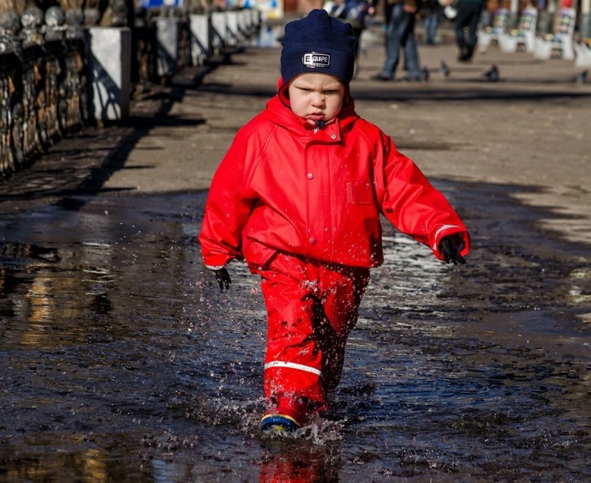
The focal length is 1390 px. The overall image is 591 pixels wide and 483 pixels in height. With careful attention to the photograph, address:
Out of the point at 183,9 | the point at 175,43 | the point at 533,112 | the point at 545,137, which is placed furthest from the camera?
the point at 183,9

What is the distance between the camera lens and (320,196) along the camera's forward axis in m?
4.68

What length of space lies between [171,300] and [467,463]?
286 cm

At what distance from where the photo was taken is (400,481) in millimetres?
4199

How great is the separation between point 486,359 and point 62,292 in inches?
89.5

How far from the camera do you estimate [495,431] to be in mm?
4844

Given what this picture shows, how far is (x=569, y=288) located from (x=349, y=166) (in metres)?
3.33

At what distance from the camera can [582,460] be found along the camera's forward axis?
450cm

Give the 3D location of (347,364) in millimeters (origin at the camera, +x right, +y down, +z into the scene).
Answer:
(218, 515, 5832)

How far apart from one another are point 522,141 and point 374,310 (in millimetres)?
9920

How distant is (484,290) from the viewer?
7.71 meters

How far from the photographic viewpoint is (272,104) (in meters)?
4.84

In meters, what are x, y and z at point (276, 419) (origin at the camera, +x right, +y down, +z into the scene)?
(-0.06, 0.59, 4.57)

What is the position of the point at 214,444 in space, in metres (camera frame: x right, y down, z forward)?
(-0.26, 0.66, 4.52)

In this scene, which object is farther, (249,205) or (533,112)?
(533,112)

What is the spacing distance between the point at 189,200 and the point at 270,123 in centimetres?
589

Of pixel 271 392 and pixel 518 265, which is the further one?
pixel 518 265

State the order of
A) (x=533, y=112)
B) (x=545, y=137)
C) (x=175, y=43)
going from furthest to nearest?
(x=175, y=43) → (x=533, y=112) → (x=545, y=137)

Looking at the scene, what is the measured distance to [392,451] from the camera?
179 inches

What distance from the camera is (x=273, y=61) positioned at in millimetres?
36688

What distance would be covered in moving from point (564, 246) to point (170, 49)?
16.1 m

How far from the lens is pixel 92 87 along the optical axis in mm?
15539
